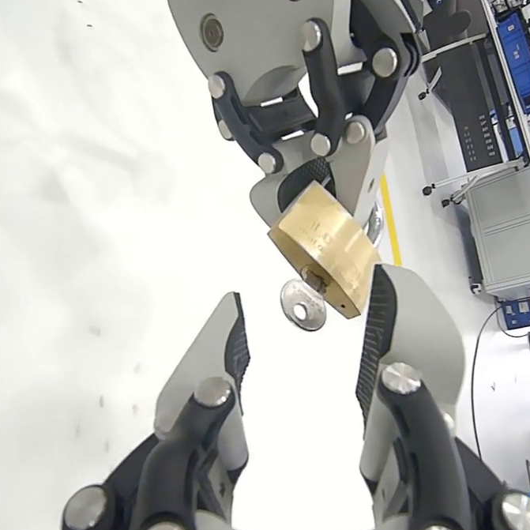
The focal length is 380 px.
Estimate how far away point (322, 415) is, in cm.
39.9
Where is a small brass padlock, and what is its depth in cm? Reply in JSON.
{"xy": [325, 245], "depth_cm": 13.7}
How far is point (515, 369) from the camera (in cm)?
337.4
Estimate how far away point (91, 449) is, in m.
0.245
